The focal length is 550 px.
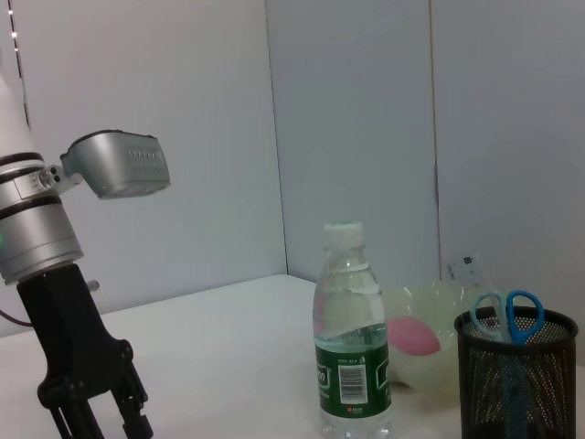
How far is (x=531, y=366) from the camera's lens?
369 millimetres

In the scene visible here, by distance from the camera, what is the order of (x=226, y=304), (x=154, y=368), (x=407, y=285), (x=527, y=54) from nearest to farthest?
(x=527, y=54)
(x=154, y=368)
(x=407, y=285)
(x=226, y=304)

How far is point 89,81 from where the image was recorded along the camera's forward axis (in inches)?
32.41

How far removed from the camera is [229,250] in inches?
38.37

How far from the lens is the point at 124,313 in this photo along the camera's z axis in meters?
0.86

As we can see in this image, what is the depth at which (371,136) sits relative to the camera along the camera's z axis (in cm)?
77.2

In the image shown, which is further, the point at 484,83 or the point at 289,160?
the point at 289,160

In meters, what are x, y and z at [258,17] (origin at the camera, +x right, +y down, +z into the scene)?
(-0.069, -0.347, 0.952)

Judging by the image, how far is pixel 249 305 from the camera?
0.85m

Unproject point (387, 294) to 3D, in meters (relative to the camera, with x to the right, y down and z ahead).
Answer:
(0.105, 0.088, 0.659)

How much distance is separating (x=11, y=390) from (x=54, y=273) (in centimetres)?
31.8

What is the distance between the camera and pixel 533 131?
562mm

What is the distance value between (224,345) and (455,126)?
0.39m

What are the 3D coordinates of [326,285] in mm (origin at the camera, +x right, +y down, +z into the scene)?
(22, 51, 437)

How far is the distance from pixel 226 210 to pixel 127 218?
0.550ft

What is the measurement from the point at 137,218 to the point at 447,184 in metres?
0.49

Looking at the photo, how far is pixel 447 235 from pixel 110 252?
513 millimetres

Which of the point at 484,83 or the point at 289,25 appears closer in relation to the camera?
the point at 484,83

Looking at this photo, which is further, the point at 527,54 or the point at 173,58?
the point at 173,58

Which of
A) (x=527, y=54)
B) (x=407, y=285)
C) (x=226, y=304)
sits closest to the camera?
(x=527, y=54)

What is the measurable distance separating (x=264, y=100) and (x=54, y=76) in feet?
1.11

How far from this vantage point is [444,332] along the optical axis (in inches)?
25.06

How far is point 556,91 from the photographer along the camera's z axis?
53.6 cm
